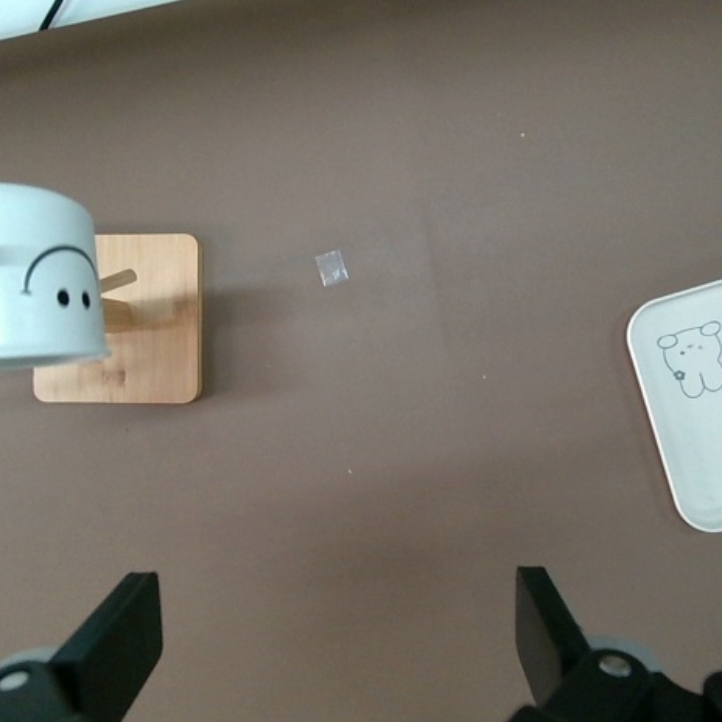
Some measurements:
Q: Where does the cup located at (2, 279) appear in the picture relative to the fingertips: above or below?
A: above
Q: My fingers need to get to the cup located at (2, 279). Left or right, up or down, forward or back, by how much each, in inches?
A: left by 6.7, up by 3.4, forward by 5.1
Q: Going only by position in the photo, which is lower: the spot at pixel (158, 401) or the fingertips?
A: the fingertips
